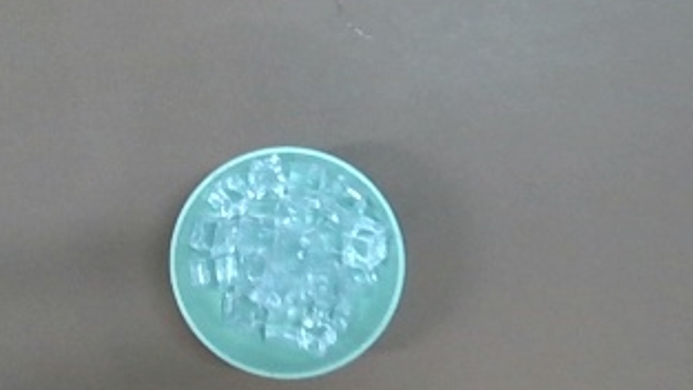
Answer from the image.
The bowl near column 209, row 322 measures 14 cm across.
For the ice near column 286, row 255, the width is 11 cm.
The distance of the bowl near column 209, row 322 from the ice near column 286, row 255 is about 6 cm.
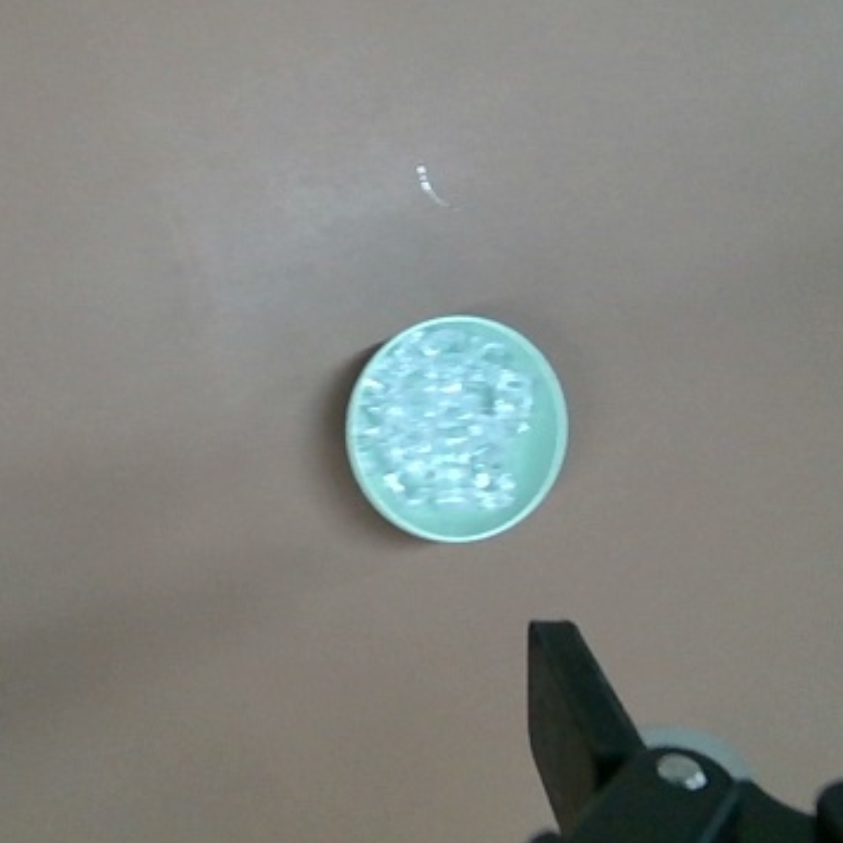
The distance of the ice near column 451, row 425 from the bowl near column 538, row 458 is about 6 cm.
